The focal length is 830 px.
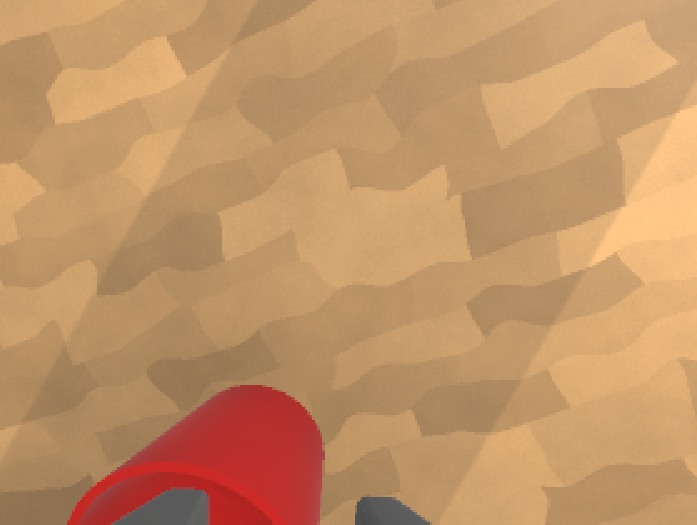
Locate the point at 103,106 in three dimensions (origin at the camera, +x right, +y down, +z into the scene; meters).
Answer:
(-0.083, -0.053, 0.284)

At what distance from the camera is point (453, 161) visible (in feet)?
0.894

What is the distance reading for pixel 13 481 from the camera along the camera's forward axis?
32.3 cm

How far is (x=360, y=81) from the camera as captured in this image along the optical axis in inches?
10.66

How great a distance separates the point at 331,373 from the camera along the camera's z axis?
0.294 metres

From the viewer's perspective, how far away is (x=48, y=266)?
0.300 meters

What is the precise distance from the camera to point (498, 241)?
27.6 cm

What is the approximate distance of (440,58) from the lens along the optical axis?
10.48 inches

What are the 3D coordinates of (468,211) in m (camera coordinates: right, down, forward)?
(0.038, -0.016, 0.275)

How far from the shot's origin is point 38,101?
0.286 m

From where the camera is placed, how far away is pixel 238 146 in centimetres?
28.0
